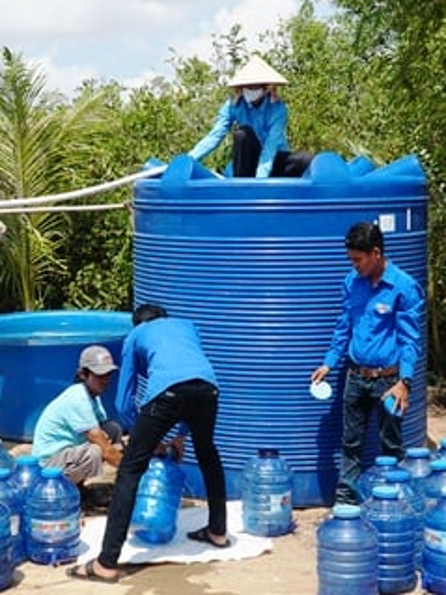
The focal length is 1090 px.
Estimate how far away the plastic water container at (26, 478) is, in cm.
609.4
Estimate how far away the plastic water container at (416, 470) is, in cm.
611.7
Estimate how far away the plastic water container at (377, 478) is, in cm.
602.7
